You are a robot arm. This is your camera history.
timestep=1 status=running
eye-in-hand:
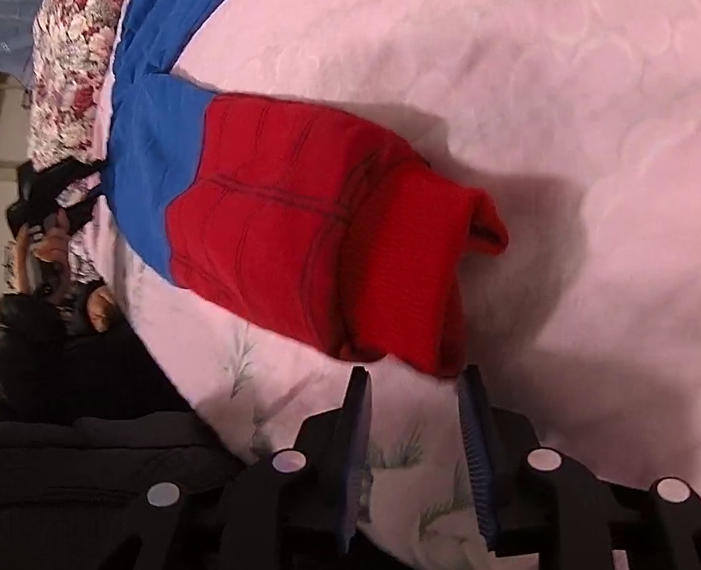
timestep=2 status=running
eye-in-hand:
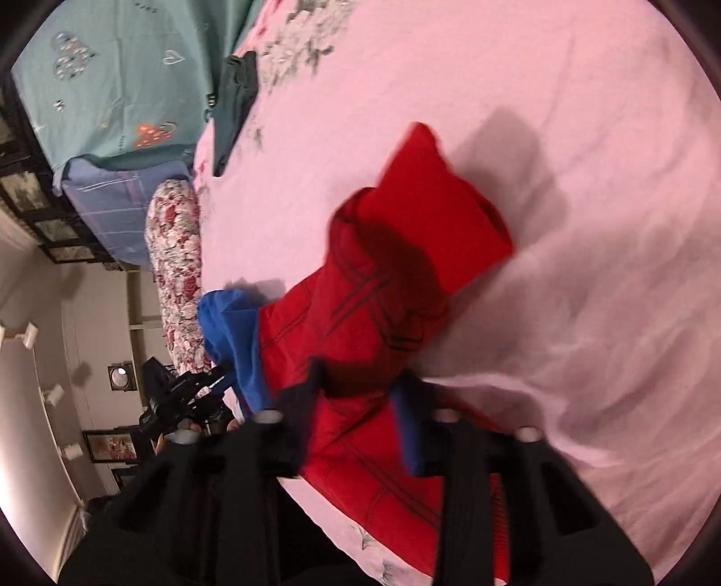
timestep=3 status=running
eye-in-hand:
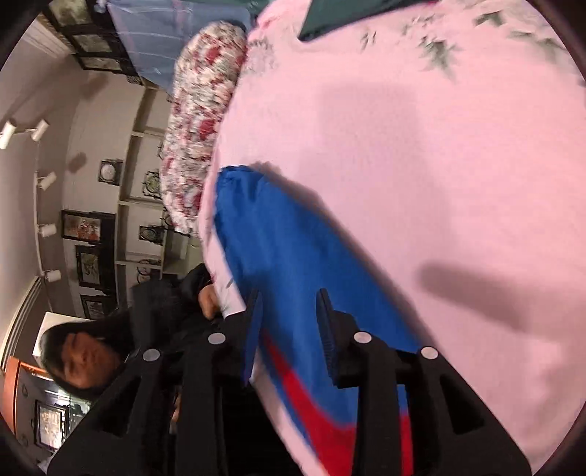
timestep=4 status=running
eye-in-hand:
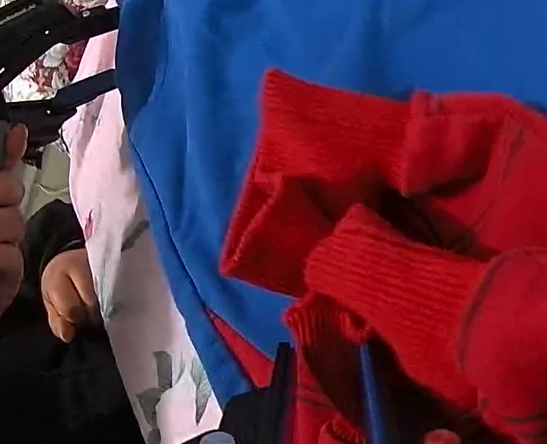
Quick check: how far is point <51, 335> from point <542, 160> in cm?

36.6 cm.

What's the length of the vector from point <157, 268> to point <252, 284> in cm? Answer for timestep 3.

268.1 cm.

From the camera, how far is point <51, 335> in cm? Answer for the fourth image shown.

33.6 cm.

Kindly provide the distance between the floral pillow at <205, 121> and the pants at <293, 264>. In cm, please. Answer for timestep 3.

63.2 cm.

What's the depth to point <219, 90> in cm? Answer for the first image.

28.6 cm.

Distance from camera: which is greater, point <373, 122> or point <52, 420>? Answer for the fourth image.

Point <52, 420>.

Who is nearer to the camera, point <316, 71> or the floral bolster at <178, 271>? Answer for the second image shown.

Point <316, 71>.

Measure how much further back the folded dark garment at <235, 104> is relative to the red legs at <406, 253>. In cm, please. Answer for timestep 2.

22.5 cm.

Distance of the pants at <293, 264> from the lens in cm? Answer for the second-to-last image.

22.3 cm.

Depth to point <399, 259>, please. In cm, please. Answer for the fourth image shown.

9.5 cm.

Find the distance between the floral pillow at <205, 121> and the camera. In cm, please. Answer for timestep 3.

62.1 cm.

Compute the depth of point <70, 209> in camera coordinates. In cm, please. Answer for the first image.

52.0 cm.

